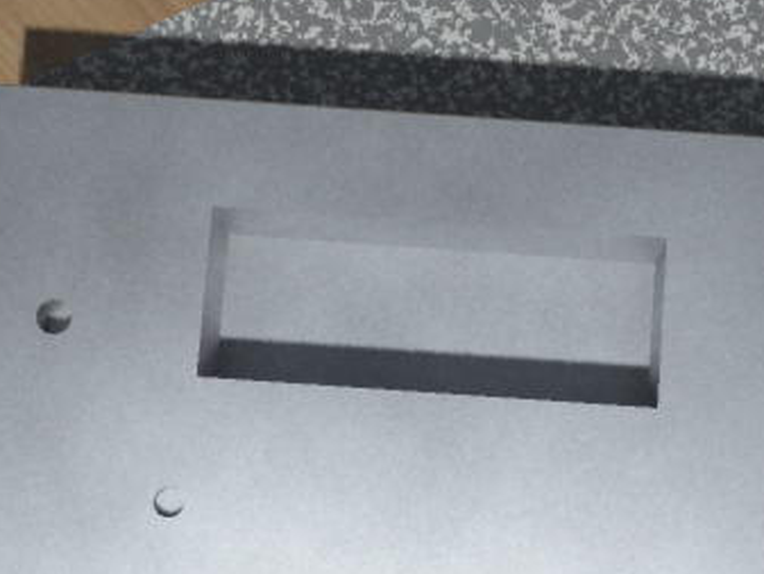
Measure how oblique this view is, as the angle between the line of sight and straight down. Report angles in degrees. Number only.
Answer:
11
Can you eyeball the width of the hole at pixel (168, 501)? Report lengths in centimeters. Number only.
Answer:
0.6
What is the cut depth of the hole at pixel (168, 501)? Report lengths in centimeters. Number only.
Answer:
0.3
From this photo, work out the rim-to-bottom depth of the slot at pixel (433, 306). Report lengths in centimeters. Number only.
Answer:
2.5
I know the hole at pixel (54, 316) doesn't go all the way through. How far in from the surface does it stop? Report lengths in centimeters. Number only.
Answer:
1.0
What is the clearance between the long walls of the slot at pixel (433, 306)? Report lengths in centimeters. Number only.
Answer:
3.3
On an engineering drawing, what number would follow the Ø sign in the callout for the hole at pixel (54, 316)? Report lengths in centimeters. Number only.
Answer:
0.7
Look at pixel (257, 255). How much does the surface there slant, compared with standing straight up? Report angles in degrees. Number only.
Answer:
90
